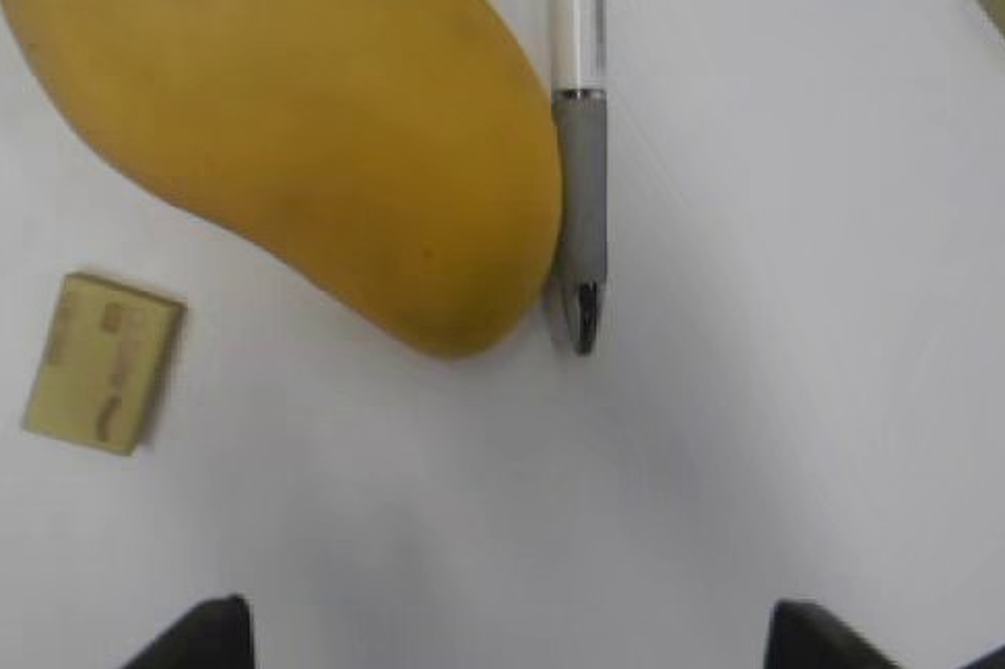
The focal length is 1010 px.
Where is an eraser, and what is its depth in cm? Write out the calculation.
Location: (116, 331)
Endpoints: (83, 441), (127, 285)
Size in pixels = √((127 − 83)² + (441 − 285)²) = 162 px
True size ≈ 3.2 cm
Depth = focal length × true size ÷ size in pixels = 1010 × 3.2 ÷ 162 = 20.0 cm
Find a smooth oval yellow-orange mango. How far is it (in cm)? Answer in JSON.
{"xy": [331, 100], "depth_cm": 15.6}
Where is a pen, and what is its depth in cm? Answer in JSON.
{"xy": [570, 11], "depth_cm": 20.2}
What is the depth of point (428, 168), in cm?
16.3
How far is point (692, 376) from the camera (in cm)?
22.9
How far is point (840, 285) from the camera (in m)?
0.232
